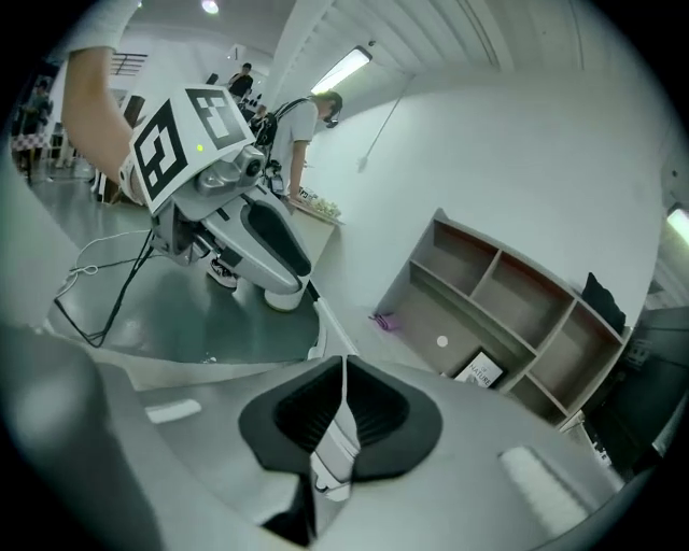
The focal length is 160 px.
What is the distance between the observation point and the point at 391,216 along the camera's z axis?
0.970 m

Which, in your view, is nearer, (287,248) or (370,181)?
(287,248)

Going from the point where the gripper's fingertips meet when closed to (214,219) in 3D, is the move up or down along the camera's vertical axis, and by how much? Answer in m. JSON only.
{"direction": "up", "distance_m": 0.093}

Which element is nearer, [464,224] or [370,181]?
[464,224]

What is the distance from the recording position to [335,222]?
3.114 feet

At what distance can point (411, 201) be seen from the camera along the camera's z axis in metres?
0.868

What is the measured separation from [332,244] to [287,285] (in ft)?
4.258

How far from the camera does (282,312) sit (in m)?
1.146

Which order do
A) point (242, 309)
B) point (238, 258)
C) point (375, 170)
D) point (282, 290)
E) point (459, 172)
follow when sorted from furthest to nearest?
point (375, 170) → point (242, 309) → point (459, 172) → point (282, 290) → point (238, 258)

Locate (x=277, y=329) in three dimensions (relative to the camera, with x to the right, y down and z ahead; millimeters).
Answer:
(-443, 353, 990)

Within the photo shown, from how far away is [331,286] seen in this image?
4.298ft

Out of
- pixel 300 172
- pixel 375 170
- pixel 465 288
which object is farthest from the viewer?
pixel 375 170

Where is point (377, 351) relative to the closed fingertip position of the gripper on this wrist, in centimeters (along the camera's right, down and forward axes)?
(12.8, 23.1, 46.6)

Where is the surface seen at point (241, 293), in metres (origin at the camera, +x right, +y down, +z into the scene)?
(-0.767, 0.129, 1.086)

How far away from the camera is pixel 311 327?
1.163 m

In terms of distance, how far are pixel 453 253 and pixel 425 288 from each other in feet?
0.692

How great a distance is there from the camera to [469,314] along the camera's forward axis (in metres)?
0.567

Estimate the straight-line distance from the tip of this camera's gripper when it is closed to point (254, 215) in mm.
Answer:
153

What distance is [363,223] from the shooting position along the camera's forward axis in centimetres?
115.2

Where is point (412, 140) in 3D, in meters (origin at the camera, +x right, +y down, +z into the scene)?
(0.481, -0.963, 0.906)

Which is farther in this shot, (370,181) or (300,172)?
(370,181)

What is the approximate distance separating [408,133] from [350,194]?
26.69 inches

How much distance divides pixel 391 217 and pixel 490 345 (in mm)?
851

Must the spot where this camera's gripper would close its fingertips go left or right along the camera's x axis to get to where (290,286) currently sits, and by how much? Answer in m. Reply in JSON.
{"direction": "left", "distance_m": 0.040}

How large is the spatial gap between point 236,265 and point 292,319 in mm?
1117

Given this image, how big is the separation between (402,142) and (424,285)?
3.525 ft

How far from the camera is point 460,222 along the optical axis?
2.130 feet
